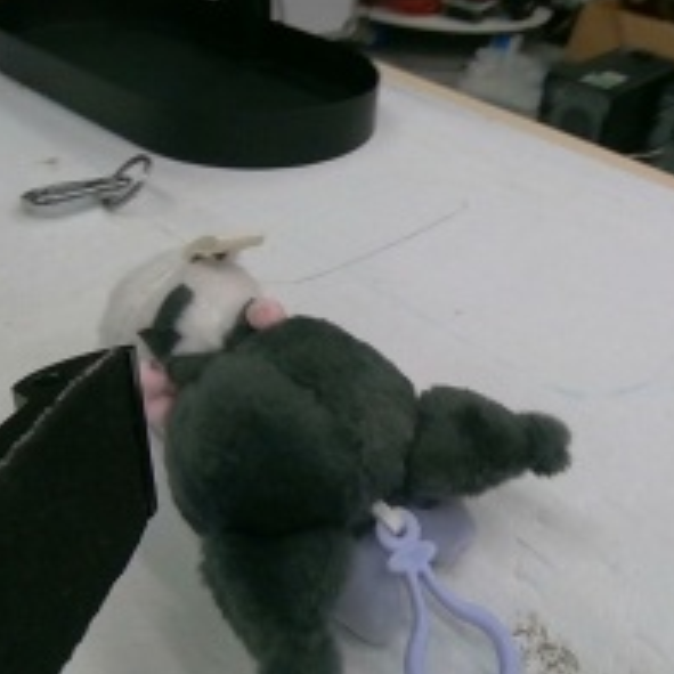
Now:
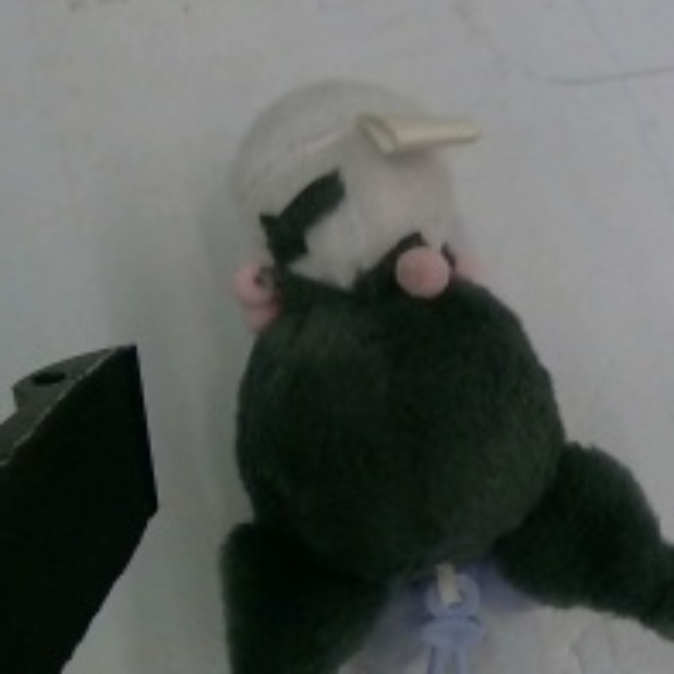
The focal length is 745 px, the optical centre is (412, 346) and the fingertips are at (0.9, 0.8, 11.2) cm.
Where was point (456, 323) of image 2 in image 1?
[302, 325]
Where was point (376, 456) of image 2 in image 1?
[290, 404]
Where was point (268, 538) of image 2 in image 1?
[236, 530]
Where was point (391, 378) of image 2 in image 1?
[276, 361]
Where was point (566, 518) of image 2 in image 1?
[441, 421]
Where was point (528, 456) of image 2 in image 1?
[393, 380]
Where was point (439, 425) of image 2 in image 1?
[323, 370]
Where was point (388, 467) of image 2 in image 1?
[301, 406]
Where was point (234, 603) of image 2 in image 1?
[231, 575]
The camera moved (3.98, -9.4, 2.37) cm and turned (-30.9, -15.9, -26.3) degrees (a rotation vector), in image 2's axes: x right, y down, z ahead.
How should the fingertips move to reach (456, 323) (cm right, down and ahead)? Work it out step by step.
Match in image 1: (302, 325)
Lens distortion: small
With the camera's turn undone = (302, 325) rotated by (30.9, 15.9, 26.3) degrees = (638, -123)
Shift in y = -123 - 323 = -446 px
Pixels from centre = -123 - 346 = -469 px
Depth = (focal length · move down - pixels from centre · move ahead) / shift = (745 · (-9.4) - (-469) · 2.37) / (-446) = (-7003 - (-1111.53)) / (-446) = -5891.47 / (-446) = 13.2 cm
Right of the camera = (x - centre x) · depth / focal length = (456 - 412) · 13.2 / 745 = 0.8 cm
Down from the camera = (y - centre y) · depth / focal length = (323 - 346) · 13.2 / 745 = -0.4 cm
From the fingertips = (right, down, depth) - fingertips = (0.8, -0.4, 13.2) - (0.9, 0.8, 11.2) = (-0.1, -1.2, 2.0) cm
If I closed now, would that point be between the fingertips? no
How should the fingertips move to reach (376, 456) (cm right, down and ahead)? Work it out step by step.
Match in image 1: (290, 404)
Lens distortion: small
With the camera's turn undone = (290, 404) rotated by (30.9, 15.9, 26.3) degrees = (581, -30)
Shift in y = -30 - 456 = -486 px
Pixels from centre = -30 - 346 = -376 px
Depth = (focal length · move down - pixels from centre · move ahead) / shift = (745 · (-9.4) - (-376) · 2.37) / (-486) = (-7003 - (-891.12)) / (-486) = -6111.88 / (-486) = 12.6 cm
Right of the camera = (x - centre x) · depth / focal length = (376 - 412) · 12.6 / 745 = -0.6 cm
Down from the camera = (y - centre y) · depth / focal length = (456 - 346) · 12.6 / 745 = 1.9 cm
From the fingertips = (right, down, depth) - fingertips = (-0.6, 1.9, 12.6) - (0.9, 0.8, 11.2) = (-1.5, 1.1, 1.4) cm
If I closed now, would that point be between the fingertips? maybe
